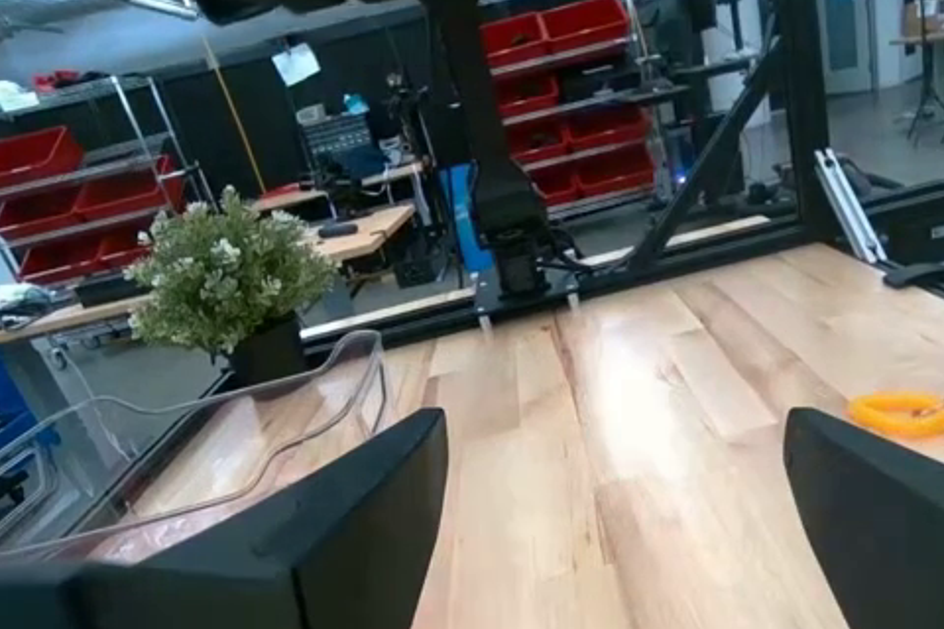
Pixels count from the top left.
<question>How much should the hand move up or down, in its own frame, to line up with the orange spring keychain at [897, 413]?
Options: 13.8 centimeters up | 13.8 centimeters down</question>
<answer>13.8 centimeters down</answer>
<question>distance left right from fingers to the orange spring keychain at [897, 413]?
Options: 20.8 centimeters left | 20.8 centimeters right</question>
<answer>20.8 centimeters right</answer>
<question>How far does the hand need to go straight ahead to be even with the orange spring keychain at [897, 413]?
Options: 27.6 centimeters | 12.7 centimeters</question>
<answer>27.6 centimeters</answer>
